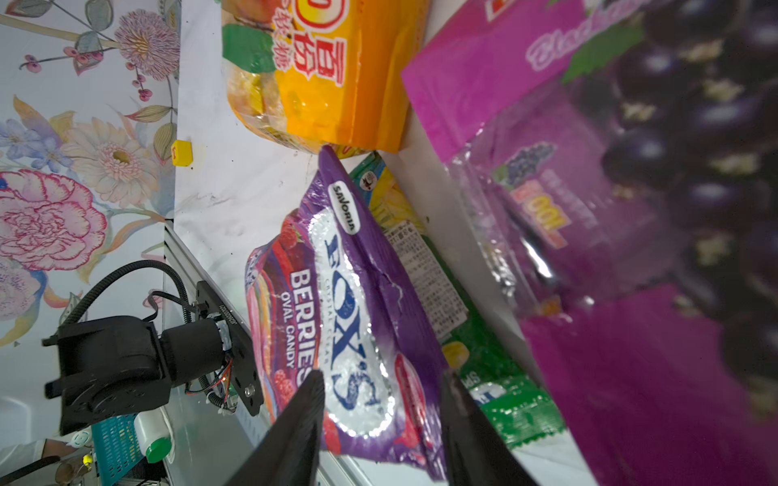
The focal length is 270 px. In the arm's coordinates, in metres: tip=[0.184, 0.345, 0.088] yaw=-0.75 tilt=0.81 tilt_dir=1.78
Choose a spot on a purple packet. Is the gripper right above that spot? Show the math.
Purple packet: pixel (336, 312)
Where the gripper would land: (401, 367)
Gap right in the image ≈ -0.033 m
Gap up in the image ≈ 0.015 m
Image right, in the arm's axes = (cos(yaw), sin(yaw)) = (cos(-0.75), sin(-0.75)) = (0.732, -0.682)
Image up, in the arm's axes = (-sin(yaw), cos(yaw)) = (0.682, 0.732)
Move = gap right · image right + gap up · image up = -0.033 · (0.732, -0.682) + 0.015 · (0.682, 0.732) = (-0.014, 0.033) m
Goal = tip + move = (0.184, 0.345) + (-0.014, 0.033) = (0.170, 0.378) m
Length of the move = √((-0.014)² + 0.033²) = 0.036 m
Lined up (within 0.02 m)? 0.036 ≥ 0.02, so no
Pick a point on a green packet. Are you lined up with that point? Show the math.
Green packet: pixel (520, 409)
Where the gripper would land: (401, 367)
Gap right in the image ≈ 0.030 m
Gap up in the image ≈ -0.029 m
Image right, in the arm's axes = (cos(yaw), sin(yaw)) = (cos(-0.75), sin(-0.75)) = (0.732, -0.682)
Image up, in the arm's axes = (-sin(yaw), cos(yaw)) = (0.682, 0.732)
Move = gap right · image right + gap up · image up = 0.030 · (0.732, -0.682) + (-0.029) · (0.682, 0.732) = (0.002, -0.042) m
Goal = tip + move = (0.184, 0.345) + (0.002, -0.042) = (0.186, 0.303) m
Length of the move = √(0.002² + (-0.042)²) = 0.042 m
Lined up (within 0.02 m)? 0.042 ≥ 0.02, so no
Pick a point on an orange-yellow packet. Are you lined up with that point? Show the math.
Orange-yellow packet: pixel (317, 56)
Where the gripper would land: (401, 367)
Gap right in the image ≈ -0.039 m
Gap up in the image ≈ 0.121 m
Image right, in the arm's axes = (cos(yaw), sin(yaw)) = (cos(-0.75), sin(-0.75)) = (0.732, -0.682)
Image up, in the arm's axes = (-sin(yaw), cos(yaw)) = (0.682, 0.732)
Move = gap right · image right + gap up · image up = -0.039 · (0.732, -0.682) + 0.121 · (0.682, 0.732) = (0.054, 0.115) m
Goal = tip + move = (0.184, 0.345) + (0.054, 0.115) = (0.238, 0.460) m
Length of the move = √(0.054² + 0.115²) = 0.127 m
Lined up (within 0.02 m)? 0.127 ≥ 0.02, so no
